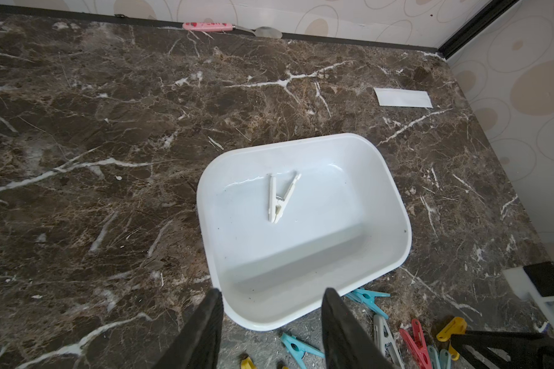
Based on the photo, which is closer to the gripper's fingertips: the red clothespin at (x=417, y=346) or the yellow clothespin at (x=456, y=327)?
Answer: the red clothespin
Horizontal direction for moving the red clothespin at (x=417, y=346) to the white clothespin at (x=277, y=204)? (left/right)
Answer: left
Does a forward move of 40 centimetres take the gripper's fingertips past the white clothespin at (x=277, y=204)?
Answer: yep
